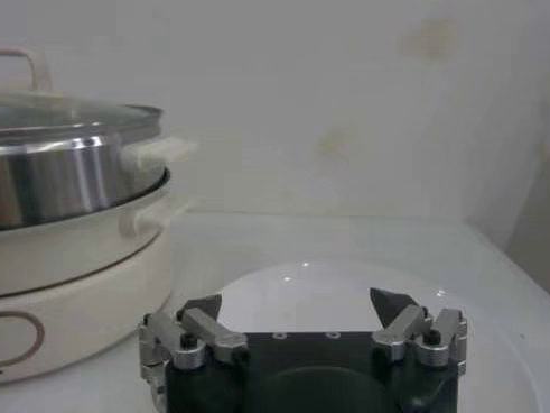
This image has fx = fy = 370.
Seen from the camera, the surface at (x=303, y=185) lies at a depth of 27.8 in.
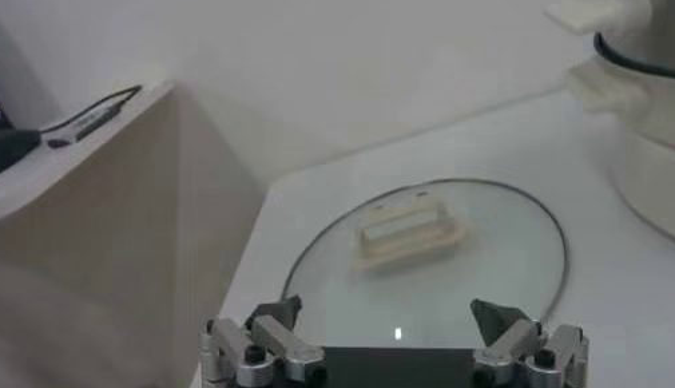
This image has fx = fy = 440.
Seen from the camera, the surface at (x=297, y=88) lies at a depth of 26.0 in.
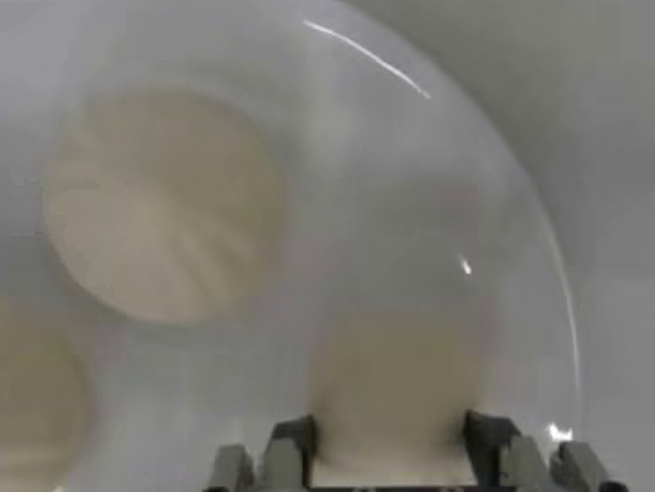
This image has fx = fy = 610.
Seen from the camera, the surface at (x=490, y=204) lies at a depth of 9.4 in.
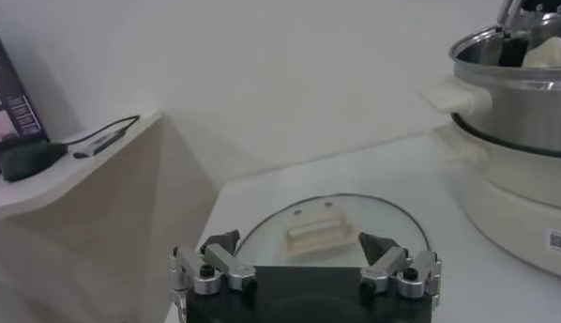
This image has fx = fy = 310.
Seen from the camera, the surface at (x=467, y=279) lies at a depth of 13.3 in.
